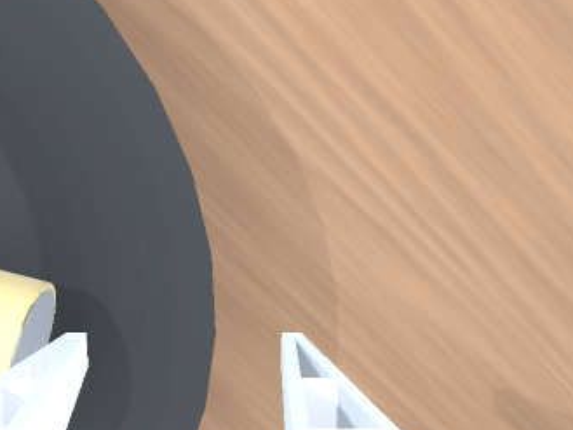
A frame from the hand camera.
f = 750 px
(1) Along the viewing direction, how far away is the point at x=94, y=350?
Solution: 14.5cm
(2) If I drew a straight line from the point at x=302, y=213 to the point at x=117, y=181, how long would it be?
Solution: 3.7cm
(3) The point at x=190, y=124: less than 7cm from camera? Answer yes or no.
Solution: No
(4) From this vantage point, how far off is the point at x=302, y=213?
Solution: 14.6cm
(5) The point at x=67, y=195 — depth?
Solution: 13.7cm
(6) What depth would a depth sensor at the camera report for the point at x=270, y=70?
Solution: 13.8cm
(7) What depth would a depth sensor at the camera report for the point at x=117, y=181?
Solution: 12.9cm
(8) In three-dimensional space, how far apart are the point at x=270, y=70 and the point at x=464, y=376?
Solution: 7.4cm
